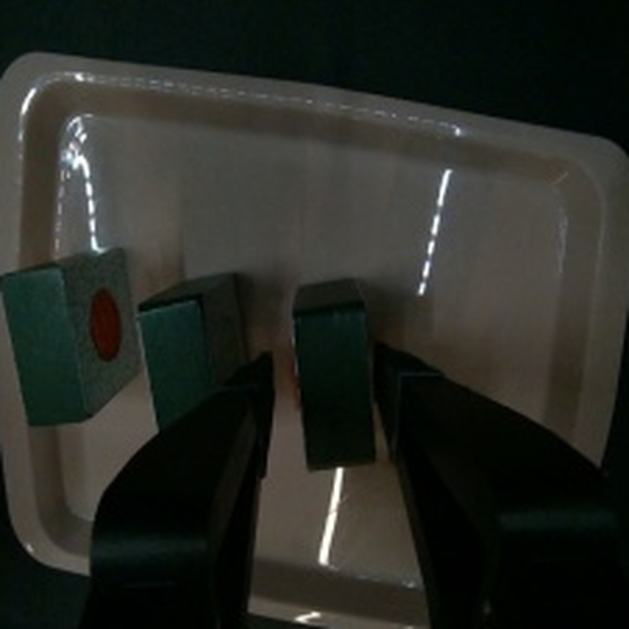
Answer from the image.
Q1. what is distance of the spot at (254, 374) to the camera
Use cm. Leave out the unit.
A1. 12.4

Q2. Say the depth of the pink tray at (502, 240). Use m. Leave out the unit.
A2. 0.152

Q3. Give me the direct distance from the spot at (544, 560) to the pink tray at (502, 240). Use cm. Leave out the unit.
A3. 9.8

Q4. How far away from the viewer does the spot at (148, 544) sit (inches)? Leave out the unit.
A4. 2.7

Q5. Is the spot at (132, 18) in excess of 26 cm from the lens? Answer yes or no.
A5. no

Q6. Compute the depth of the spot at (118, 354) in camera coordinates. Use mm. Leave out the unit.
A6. 153

